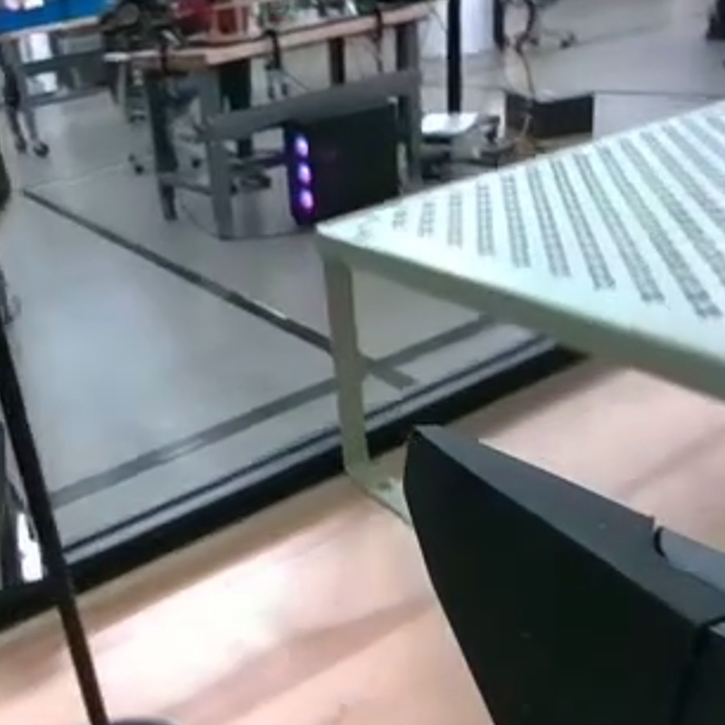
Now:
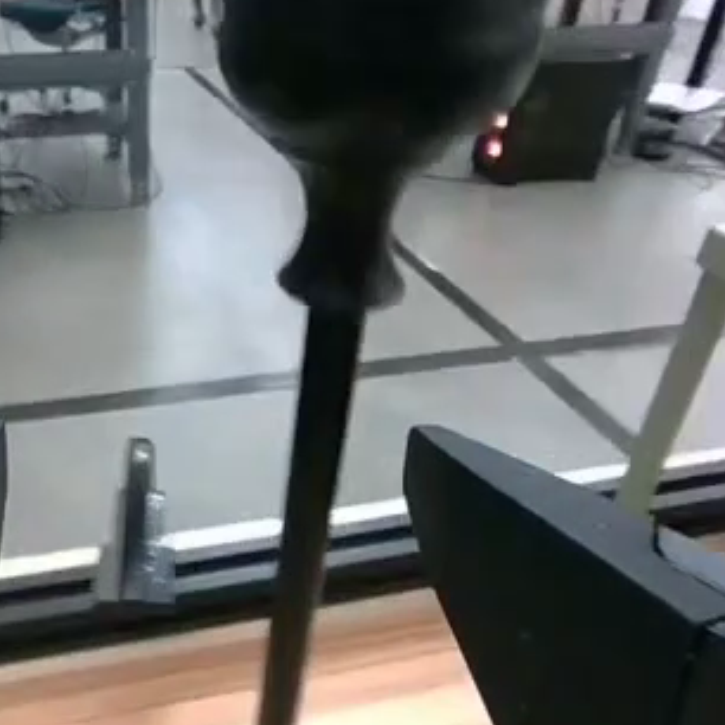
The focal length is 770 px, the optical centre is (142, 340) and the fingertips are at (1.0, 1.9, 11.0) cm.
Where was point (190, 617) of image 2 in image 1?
[66, 591]
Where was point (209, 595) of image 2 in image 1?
[79, 570]
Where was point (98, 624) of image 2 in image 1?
out of view
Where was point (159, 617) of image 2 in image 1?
[42, 598]
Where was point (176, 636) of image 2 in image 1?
[56, 607]
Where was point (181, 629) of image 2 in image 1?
[59, 601]
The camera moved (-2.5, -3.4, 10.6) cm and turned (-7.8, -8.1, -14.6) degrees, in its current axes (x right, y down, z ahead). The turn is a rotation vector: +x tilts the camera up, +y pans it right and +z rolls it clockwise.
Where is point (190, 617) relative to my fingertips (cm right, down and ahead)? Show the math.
Same point in image 1: (66, 591)
Lens distortion: small
With the camera's turn undone = (66, 591) rotated by (7.8, 8.1, 14.6) degrees = (129, 466)
Shift in y = 466 − 617 = -151 px
Pixels from centre = 466 − 340 = 126 px
Depth = (focal length × move down − pixels from centre × move ahead) / shift = (770 × (-3.4) − 126 × 10.6) / (-151) = (-2618 − 1335.6) / (-151) = -3953.6 / (-151) = 26.2 cm
Right of the camera = (x − centre x) × depth / focal length = (190 − 142) × 26.2 / 770 = 1.6 cm
Down from the camera = (y − centre y) × depth / focal length = (617 − 340) × 26.2 / 770 = 9.4 cm
From the fingertips = (right, down, depth) − fingertips = (1.6, 9.4, 26.2) − (1.0, 1.9, 11.0) = (0.6, 7.5, 15.2) cm
Would the fingertips close on that exact spot? no
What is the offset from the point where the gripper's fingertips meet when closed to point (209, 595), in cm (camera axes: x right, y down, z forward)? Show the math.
Same point in image 1: (79, 570)
Lens distortion: small
With the camera's turn undone = (79, 570) rotated by (7.8, 8.1, 14.6) degrees = (146, 451)
Shift in y = 451 − 595 = -144 px
Pixels from centre = 451 − 340 = 111 px
Depth = (focal length × move down − pixels from centre × move ahead) / shift = (770 × (-3.4) − 111 × 10.6) / (-144) = (-2618 − 1176.6) / (-144) = -3794.6 / (-144) = 26.4 cm
Right of the camera = (x − centre x) × depth / focal length = (209 − 142) × 26.4 / 770 = 2.3 cm
Down from the camera = (y − centre y) × depth / focal length = (595 − 340) × 26.4 / 770 = 8.7 cm
From the fingertips = (right, down, depth) − fingertips = (2.3, 8.7, 26.4) − (1.0, 1.9, 11.0) = (1.3, 6.8, 15.4) cm
Would the fingertips close on that exact spot? no
